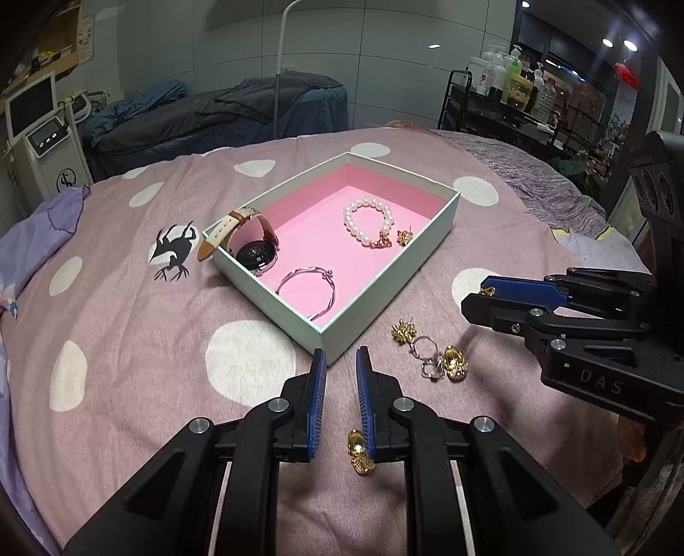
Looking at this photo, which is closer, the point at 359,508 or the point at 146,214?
the point at 359,508

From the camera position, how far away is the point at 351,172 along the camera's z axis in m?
0.309

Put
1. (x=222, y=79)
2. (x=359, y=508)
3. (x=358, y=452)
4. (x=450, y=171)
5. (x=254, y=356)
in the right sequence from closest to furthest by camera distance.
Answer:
1. (x=359, y=508)
2. (x=358, y=452)
3. (x=254, y=356)
4. (x=450, y=171)
5. (x=222, y=79)

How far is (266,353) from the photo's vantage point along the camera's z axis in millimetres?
179

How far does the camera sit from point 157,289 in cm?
20.7

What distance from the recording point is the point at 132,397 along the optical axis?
137 millimetres

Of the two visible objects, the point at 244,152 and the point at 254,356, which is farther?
the point at 244,152

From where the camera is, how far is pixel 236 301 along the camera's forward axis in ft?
0.679

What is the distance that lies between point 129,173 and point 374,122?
1233 mm

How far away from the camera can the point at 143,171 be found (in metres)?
0.391

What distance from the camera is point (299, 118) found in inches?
30.56

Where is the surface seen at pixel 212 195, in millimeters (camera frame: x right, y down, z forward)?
(-179, -128, 315)

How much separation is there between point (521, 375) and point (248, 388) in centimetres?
20.0

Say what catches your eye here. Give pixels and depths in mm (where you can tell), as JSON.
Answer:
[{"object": "dark treatment bed", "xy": [222, 116], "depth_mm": 695}, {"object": "gold flower earring", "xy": [404, 238]}, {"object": "white machine", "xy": [43, 133]}, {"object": "silver bangle", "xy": [314, 289]}, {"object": "pale green box", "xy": [387, 295], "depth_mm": 193}, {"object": "pearl bracelet", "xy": [368, 223]}]

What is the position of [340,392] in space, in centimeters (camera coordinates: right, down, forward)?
(-0.1, 6.8, 16.2)

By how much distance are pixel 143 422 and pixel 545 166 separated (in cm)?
79.7

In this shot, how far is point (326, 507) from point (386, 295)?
149 millimetres

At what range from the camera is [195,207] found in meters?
0.299
